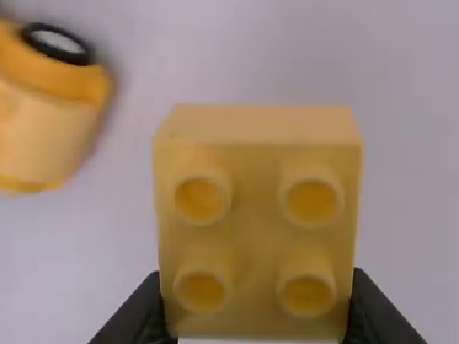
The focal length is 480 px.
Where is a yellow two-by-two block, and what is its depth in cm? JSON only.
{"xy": [257, 182], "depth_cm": 7.3}
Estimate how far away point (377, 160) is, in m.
0.195
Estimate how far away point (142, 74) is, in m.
0.192
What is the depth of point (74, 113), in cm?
16.9
